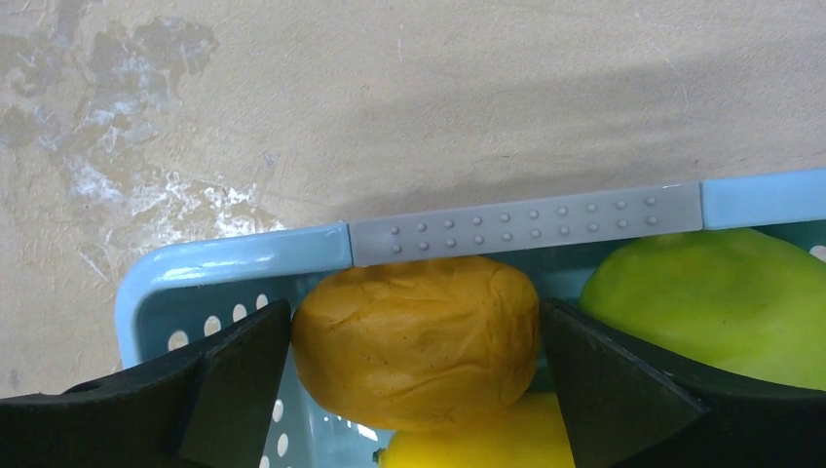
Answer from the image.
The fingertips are 1.4 in off the tabletop.
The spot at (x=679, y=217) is 3.4 in above the tabletop.
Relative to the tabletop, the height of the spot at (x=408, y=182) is 0.0 in.
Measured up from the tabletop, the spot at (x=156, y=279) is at 3.4 in.
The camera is 7.1 in above the tabletop.
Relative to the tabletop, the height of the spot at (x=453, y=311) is 2.0 in.
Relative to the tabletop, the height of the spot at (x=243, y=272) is 3.4 in.
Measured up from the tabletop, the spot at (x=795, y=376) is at 3.0 in.
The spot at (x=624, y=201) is 3.4 in above the tabletop.
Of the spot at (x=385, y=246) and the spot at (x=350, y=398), the spot at (x=385, y=246) is higher.
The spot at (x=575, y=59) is 0.0 in above the tabletop.
